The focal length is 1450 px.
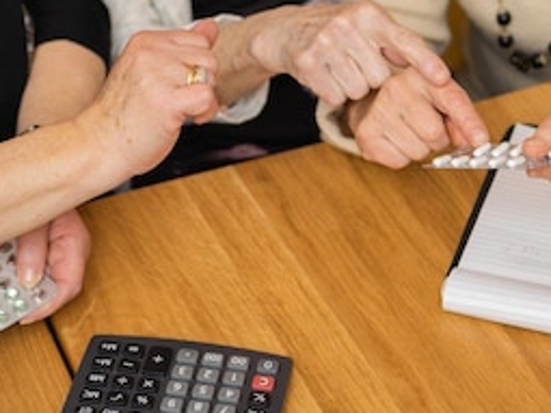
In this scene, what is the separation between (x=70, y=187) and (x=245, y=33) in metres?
0.33

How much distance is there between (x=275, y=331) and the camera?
125 cm

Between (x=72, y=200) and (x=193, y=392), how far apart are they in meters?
0.21

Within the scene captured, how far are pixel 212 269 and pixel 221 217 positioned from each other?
2.6 inches

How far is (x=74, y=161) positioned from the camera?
4.17ft

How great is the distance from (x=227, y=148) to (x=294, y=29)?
0.37m

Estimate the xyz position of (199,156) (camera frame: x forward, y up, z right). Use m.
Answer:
(1.79, 0.06, -0.09)

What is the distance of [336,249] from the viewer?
51.8 inches

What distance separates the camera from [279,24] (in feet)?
4.82

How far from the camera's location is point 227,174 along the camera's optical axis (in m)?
1.39

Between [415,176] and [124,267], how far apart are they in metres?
0.29

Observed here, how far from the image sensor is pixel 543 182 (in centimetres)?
136

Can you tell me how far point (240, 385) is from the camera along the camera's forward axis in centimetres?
118

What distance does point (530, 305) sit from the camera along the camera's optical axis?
1.24m

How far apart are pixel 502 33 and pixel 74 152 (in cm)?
59

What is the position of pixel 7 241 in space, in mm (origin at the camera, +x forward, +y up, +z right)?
(1292, -31, -239)

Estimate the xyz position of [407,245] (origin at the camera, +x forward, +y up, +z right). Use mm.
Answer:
(1317, -35, 119)

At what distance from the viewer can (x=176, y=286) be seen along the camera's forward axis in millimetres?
1289
